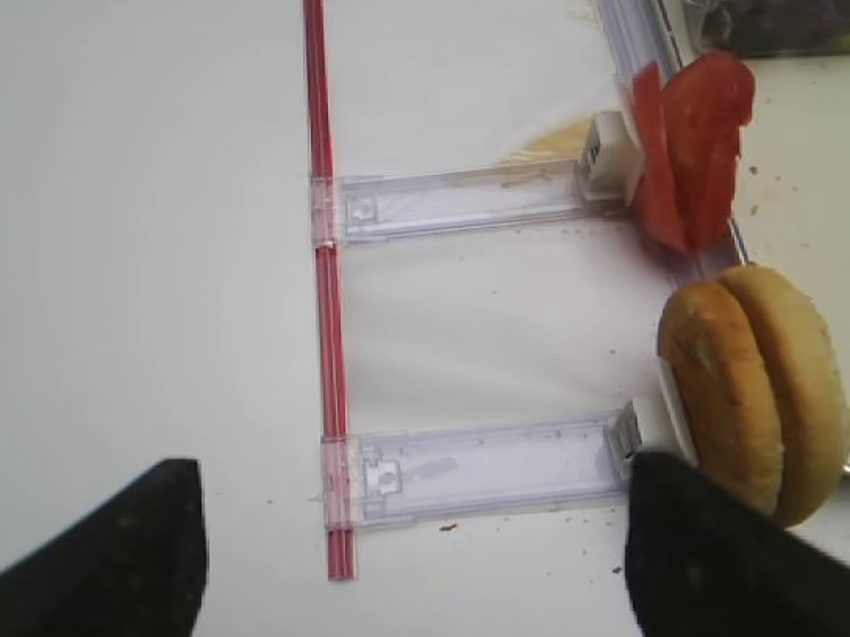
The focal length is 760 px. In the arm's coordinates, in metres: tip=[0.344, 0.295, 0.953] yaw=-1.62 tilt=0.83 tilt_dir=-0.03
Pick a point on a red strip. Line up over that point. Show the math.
Red strip: at (341, 567)
Where the gripper would land: (421, 625)
Offset right in the image: about -0.032 m
Offset up in the image: about 0.021 m
Image right, in the arm's axes = (cos(yaw), sin(yaw)) = (cos(-1.62), sin(-1.62)) = (-0.049, -0.999)
Image up, in the arm's axes = (-sin(yaw), cos(yaw)) = (0.999, -0.049)
Move = offset right * image right + offset up * image up = -0.032 * (-0.049, -0.999) + 0.021 * (0.999, -0.049) = (0.023, 0.031) m
Target = tip + move = (0.344, 0.295) + (0.023, 0.031) = (0.367, 0.326) m
Length of the move = sqrt(0.023^2 + 0.031^2) = 0.039 m
Lined up before the move (within 0.02 m)? 0.039 >= 0.02, so no
